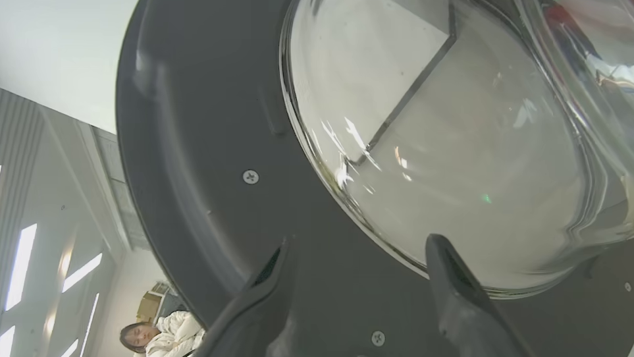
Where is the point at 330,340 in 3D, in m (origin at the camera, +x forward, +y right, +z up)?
(0.152, 0.006, -0.078)

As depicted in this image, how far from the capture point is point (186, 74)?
176mm

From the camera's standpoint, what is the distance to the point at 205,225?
0.159 m

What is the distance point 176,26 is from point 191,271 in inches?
5.09

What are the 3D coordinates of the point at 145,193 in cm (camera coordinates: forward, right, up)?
(16.3, -8.2, -0.8)

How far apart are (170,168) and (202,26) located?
82 millimetres

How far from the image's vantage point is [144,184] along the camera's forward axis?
16.4 centimetres

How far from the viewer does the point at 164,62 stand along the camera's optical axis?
6.89 inches

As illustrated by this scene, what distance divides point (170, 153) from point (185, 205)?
1.07 inches

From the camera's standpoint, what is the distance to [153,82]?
0.172 metres

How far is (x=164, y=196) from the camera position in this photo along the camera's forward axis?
0.163 m

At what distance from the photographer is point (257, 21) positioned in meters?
0.195

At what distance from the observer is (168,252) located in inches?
6.17

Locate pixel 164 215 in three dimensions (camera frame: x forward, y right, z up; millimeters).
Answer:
(161, -73, -18)

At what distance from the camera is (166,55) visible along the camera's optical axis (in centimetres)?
17.6
